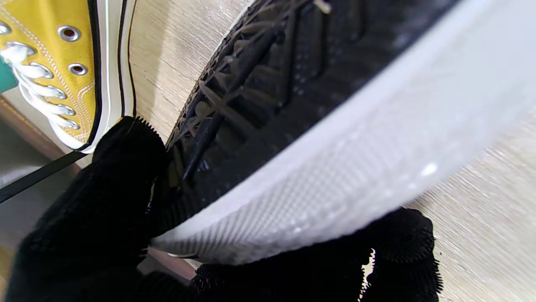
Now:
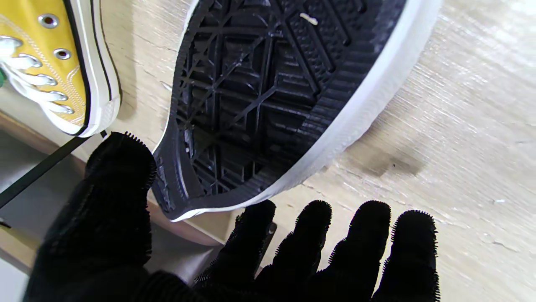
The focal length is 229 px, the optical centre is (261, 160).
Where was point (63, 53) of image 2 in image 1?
[79, 69]
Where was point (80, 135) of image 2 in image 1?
[82, 150]
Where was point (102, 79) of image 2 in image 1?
[117, 98]
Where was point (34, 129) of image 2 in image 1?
[42, 130]
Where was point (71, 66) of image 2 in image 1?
[86, 82]
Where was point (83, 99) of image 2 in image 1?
[91, 117]
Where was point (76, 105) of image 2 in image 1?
[83, 121]
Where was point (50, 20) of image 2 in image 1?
[71, 33]
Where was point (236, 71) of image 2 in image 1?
moved
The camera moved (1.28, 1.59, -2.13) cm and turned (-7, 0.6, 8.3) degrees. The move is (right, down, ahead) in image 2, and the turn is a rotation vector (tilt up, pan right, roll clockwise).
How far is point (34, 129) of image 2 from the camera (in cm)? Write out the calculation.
Same point in image 1: (42, 130)
Lens distortion: small
Without the rotation = (42, 130) rotated by (7, -0.6, -8.3) degrees = (30, 134)
Parallax in y = 134 - 129 = 5 px, too small to triangulate
Depth by eye ~ 49.2 cm
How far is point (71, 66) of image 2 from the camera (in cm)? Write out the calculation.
Same point in image 1: (86, 82)
Lens distortion: small
Without the rotation = (86, 82) rotated by (7, -0.6, -8.3) degrees = (62, 77)
Parallax in y = 77 - 66 = 11 px
Pixels from centre = 77 - 160 = -83 px
Depth = (focal length * move down - pixels from centre * move ahead) / parallax = (229 * 1.59 - (-83) * (-2.13)) / 11 = (364.11 - 176.79) / 11 = 187.32 / 11 = 17.0 cm
